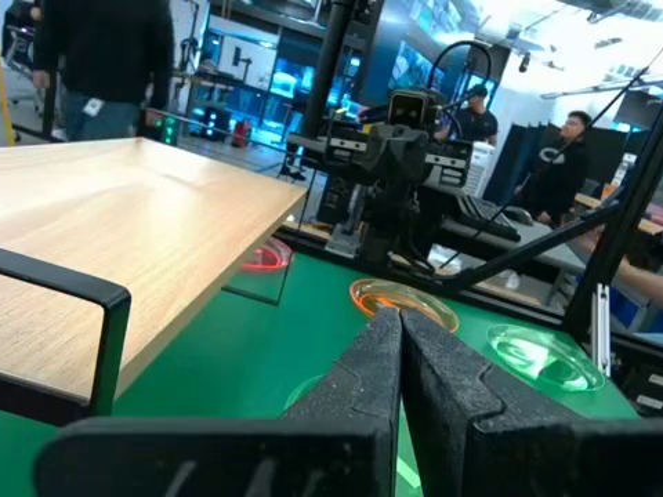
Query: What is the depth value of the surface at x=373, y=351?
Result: Looks like 7.8 cm.
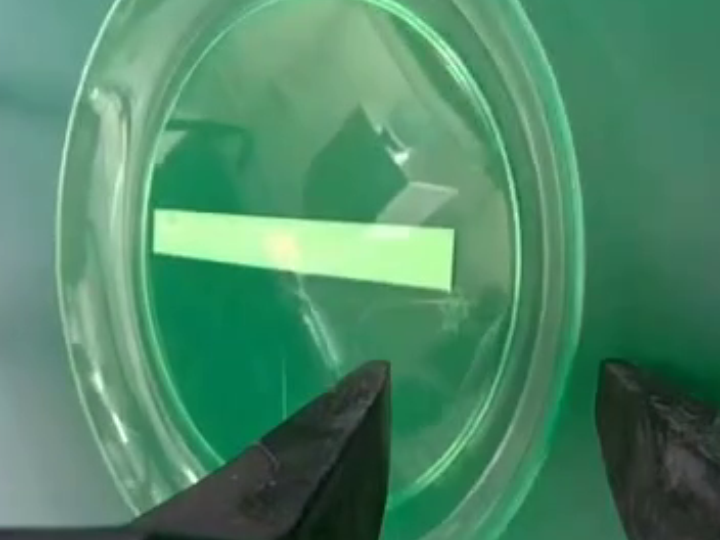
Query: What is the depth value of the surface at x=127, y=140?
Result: Looks like 19.2 cm.
